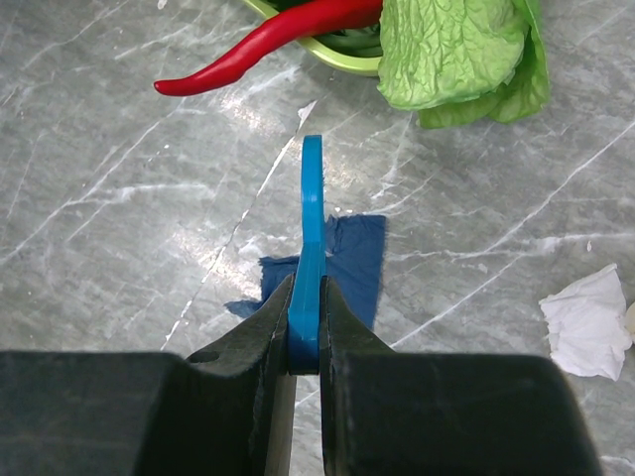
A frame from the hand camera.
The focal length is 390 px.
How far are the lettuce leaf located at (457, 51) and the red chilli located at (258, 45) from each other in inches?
4.9 inches.
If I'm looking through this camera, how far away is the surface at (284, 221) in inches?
13.8 inches.
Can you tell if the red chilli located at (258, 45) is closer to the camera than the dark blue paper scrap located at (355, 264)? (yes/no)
Yes.
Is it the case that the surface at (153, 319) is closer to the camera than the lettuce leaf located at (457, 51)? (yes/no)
No.
